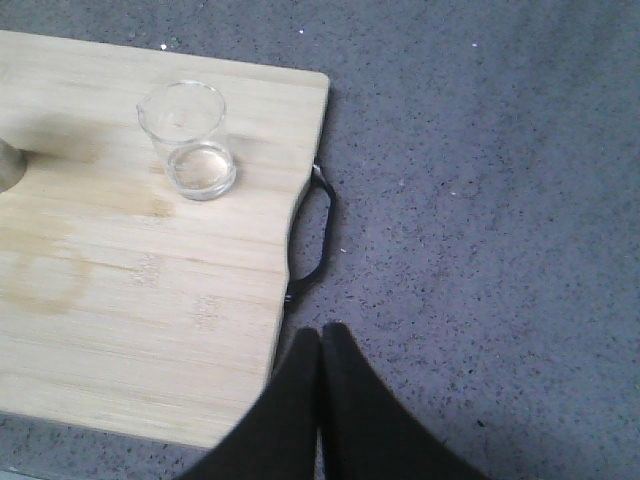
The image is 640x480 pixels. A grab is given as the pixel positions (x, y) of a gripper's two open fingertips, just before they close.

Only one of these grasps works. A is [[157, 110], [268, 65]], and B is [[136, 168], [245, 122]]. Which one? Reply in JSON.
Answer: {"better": "B", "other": "finger_hits_object"}

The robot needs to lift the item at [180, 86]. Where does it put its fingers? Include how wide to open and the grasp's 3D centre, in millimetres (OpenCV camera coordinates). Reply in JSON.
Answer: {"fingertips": [[132, 151], [245, 123]], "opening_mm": 72, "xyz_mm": [-85, -58, 311]}

